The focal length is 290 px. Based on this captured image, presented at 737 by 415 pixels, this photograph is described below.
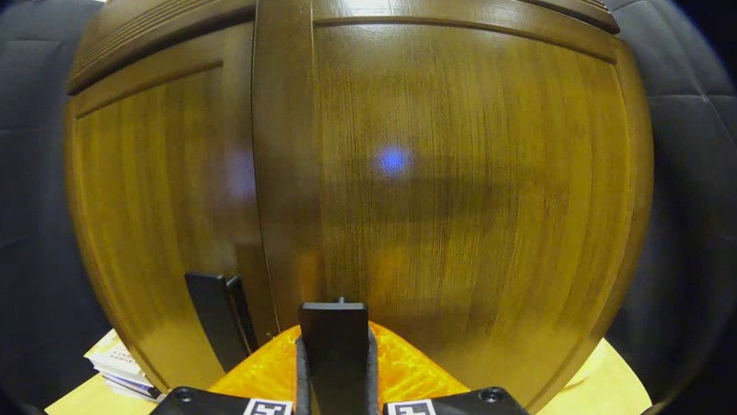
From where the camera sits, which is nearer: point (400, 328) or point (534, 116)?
point (534, 116)

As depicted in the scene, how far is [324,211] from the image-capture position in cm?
14.0

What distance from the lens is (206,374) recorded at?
0.220 m

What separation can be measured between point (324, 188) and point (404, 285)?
0.075m

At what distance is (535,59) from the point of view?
11.7 centimetres

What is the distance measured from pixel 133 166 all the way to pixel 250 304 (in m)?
0.159

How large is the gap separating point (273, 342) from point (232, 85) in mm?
171

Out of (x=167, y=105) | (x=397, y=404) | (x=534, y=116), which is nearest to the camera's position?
(x=397, y=404)

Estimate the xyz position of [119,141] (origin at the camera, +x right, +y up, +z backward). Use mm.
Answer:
(-207, 65, -160)

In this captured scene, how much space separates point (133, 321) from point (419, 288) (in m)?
0.315

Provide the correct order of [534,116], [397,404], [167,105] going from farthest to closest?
1. [167,105]
2. [534,116]
3. [397,404]

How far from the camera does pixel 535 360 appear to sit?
16.6 cm

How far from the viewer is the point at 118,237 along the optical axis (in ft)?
0.595

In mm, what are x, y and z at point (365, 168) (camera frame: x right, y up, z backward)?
(-2, 21, -135)

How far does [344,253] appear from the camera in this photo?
14.6 centimetres

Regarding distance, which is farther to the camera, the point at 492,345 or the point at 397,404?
the point at 492,345

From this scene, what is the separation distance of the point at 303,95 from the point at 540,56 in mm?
138

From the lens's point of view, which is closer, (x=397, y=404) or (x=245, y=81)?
(x=397, y=404)

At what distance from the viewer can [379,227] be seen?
143 mm

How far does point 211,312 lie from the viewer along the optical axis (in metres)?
0.151

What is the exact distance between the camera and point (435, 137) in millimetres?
131

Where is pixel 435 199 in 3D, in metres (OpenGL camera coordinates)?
(0.034, 0.005, -0.138)
